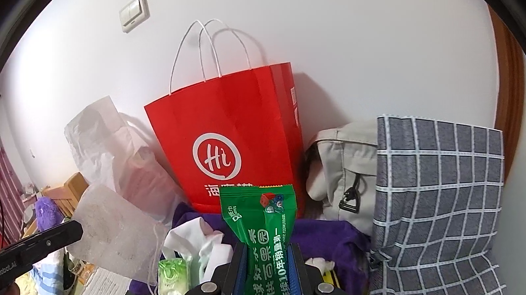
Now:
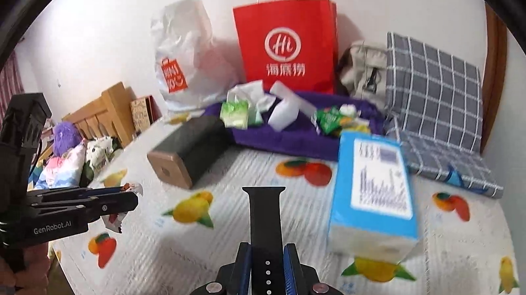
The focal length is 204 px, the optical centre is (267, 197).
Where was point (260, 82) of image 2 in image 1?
[198, 220]
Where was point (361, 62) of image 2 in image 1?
[336, 165]
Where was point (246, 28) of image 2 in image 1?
[166, 136]
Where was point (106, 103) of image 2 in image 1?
[70, 195]
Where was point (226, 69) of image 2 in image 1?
[164, 189]
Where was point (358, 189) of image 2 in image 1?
out of view
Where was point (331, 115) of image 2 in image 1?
hidden
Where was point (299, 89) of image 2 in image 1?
hidden
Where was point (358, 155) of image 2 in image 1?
out of view
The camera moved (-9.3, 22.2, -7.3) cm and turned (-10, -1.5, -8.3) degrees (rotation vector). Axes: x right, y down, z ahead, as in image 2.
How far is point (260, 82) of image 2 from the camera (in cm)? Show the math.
In image 1: (198, 220)
Lens distortion: too large to triangulate
Depth ≈ 40.0 cm
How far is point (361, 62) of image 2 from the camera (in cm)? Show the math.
In image 1: (336, 165)
Lens distortion: too large to triangulate
Depth ≈ 34.6 cm
